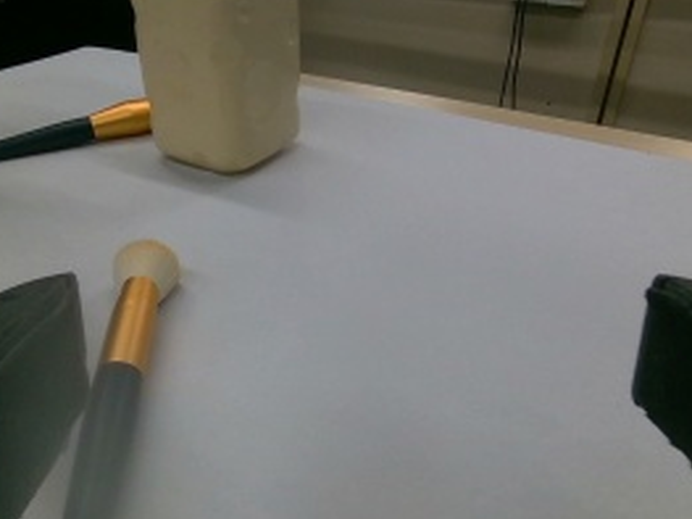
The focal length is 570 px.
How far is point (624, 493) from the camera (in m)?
0.17
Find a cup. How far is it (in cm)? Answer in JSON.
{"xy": [217, 14], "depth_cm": 30.8}
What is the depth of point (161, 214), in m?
0.32
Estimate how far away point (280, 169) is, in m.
0.37
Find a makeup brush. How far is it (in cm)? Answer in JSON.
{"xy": [146, 267], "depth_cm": 24.1}
